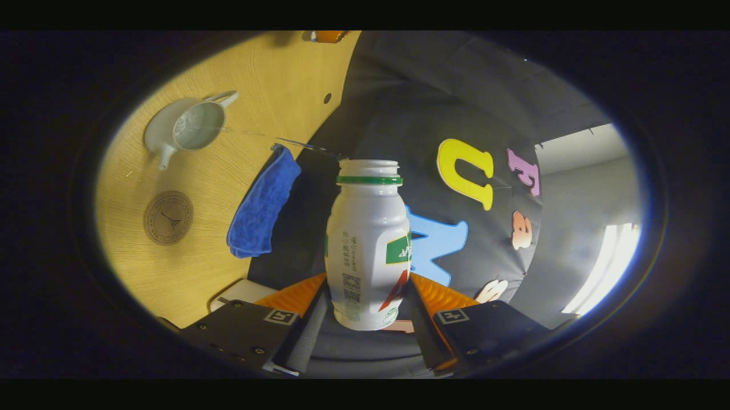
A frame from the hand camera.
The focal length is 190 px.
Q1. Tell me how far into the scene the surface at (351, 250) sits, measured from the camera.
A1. around 10.3 cm

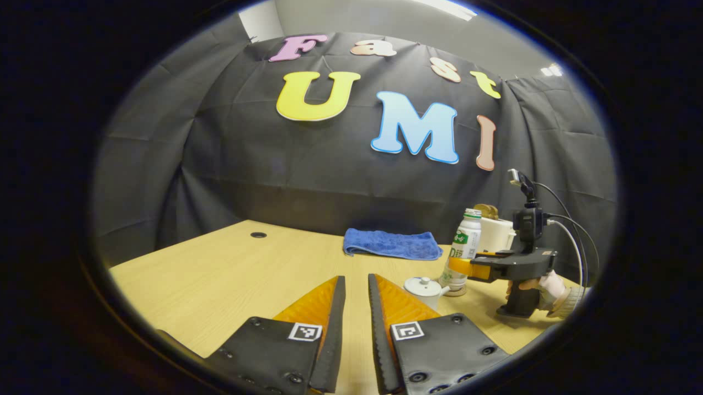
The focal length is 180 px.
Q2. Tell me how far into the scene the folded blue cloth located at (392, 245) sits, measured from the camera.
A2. around 55.3 cm

